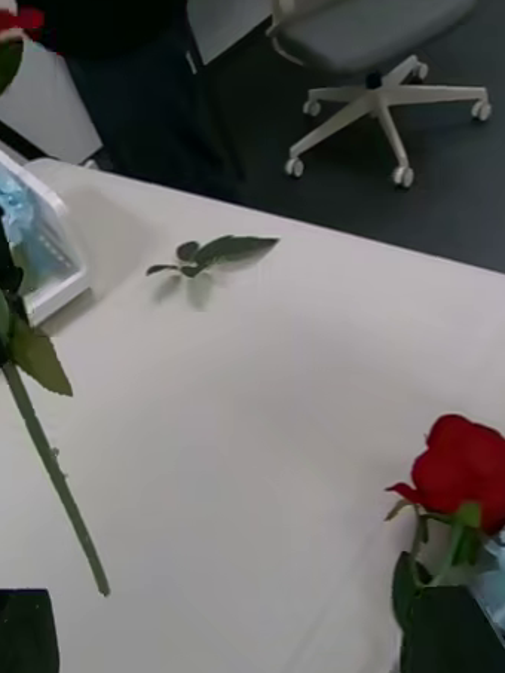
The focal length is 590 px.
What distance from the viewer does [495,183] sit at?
1.733m

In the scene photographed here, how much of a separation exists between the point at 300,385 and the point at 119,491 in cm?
18.8

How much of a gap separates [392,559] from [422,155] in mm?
1732

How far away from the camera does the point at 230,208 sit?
2.477 ft

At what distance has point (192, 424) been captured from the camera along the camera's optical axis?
1.791 ft

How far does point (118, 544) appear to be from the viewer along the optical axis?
48.4 centimetres

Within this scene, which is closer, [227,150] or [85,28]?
[85,28]

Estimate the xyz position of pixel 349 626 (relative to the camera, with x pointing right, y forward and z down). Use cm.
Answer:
(6.4, 39.9, 19.3)

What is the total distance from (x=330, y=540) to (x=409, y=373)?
0.161 meters

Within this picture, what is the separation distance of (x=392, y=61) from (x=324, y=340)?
4.372ft

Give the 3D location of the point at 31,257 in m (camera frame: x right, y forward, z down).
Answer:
(-0.287, 0.740, -0.103)

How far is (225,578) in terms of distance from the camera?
0.442 meters

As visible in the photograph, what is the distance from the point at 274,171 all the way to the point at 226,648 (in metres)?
1.874

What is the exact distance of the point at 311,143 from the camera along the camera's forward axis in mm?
1998

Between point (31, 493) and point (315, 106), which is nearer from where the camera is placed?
point (31, 493)

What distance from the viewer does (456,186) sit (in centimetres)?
177.2

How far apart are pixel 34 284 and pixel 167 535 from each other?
1.349 ft

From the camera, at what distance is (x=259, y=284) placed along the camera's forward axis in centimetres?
64.4

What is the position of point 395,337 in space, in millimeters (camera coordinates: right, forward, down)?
(130, 545, 1)

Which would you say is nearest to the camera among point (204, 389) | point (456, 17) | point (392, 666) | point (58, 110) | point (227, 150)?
point (392, 666)

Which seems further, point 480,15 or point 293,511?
point 480,15

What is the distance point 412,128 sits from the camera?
2028mm

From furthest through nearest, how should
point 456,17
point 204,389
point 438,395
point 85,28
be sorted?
1. point 456,17
2. point 85,28
3. point 204,389
4. point 438,395
